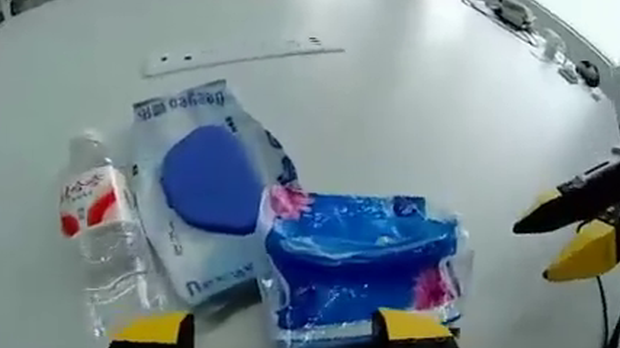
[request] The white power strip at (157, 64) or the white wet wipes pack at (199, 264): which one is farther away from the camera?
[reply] white power strip
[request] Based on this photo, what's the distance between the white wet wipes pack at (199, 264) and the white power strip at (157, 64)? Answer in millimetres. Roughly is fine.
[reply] 284
